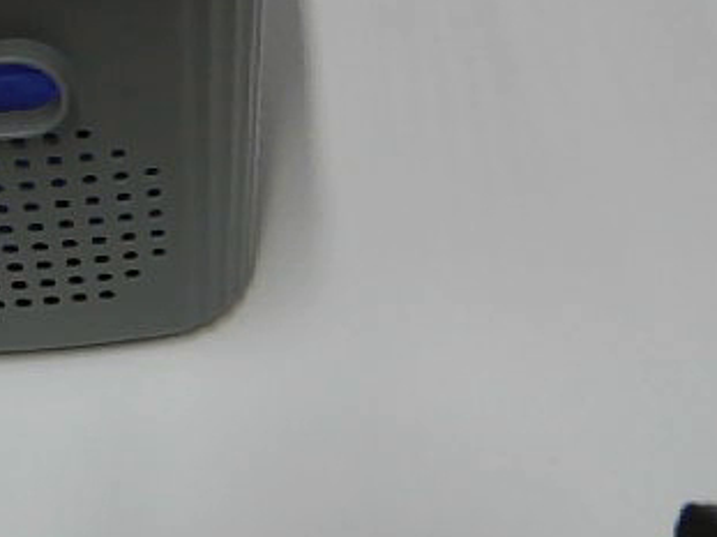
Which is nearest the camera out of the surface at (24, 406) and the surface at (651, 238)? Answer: the surface at (24, 406)
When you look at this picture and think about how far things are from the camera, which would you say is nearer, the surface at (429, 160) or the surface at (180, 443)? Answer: the surface at (180, 443)
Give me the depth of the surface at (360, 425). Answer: 0.435 m
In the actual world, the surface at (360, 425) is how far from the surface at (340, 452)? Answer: 0.015 m
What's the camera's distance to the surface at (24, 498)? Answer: 0.403 m
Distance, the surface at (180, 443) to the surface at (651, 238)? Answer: 0.223 m
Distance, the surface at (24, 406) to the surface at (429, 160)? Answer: 0.220 m
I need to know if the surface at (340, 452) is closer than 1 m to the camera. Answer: yes
